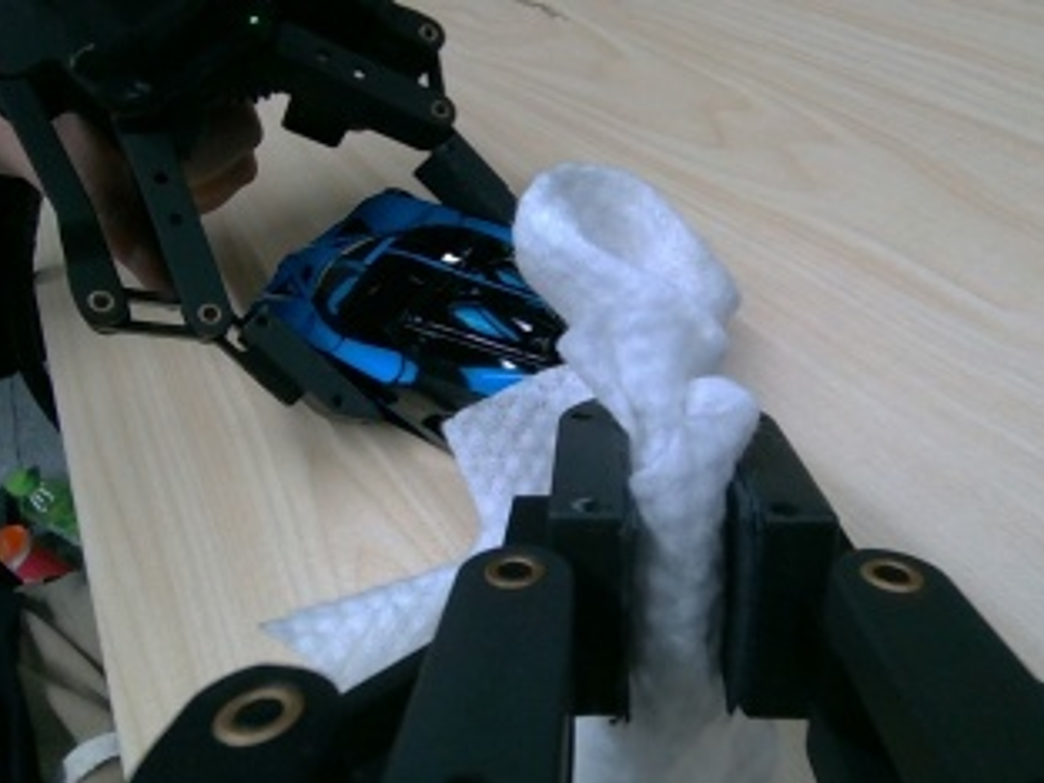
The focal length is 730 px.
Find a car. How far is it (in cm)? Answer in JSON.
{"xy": [403, 292], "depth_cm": 20.0}
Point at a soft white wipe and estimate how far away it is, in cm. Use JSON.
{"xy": [607, 269], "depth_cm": 10.0}
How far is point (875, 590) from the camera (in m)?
0.065
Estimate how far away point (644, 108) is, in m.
0.276
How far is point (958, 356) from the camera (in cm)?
17.3
